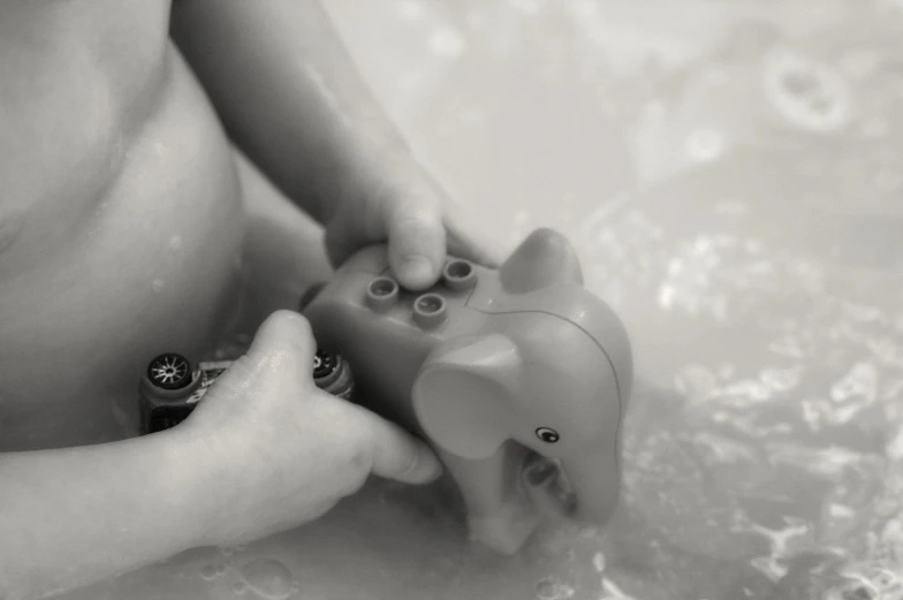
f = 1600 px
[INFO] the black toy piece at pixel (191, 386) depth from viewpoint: 48.9 centimeters
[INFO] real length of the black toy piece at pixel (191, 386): 6.5 centimeters
